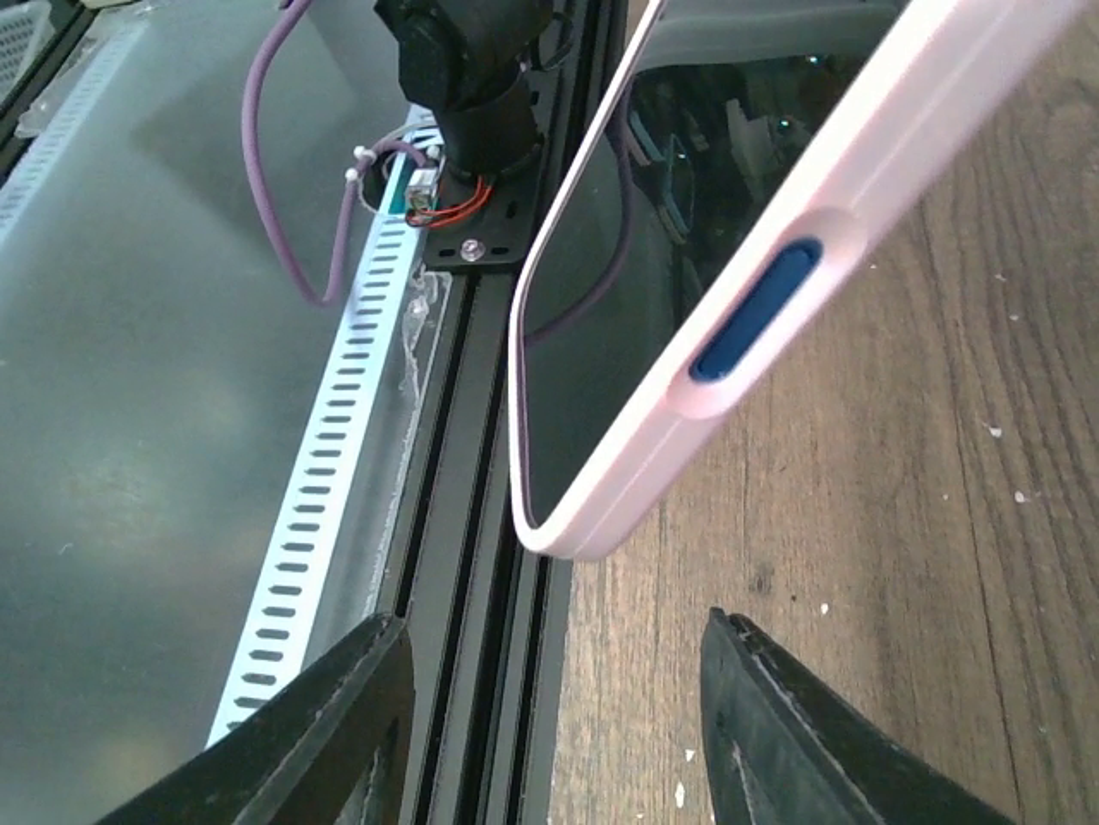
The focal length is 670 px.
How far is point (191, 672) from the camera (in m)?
0.334
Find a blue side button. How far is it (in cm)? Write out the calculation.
Location: (756, 310)
Endpoints: (699, 382), (813, 240)
Size in pixels = sqrt((813 - 699)^2 + (382 - 240)^2) = 182 px
True size: about 1.8 cm
Depth = focal length * true size / size in pixels = 670 * 1.8 / 182 = 6.6 cm
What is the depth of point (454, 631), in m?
0.319
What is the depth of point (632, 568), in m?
0.318
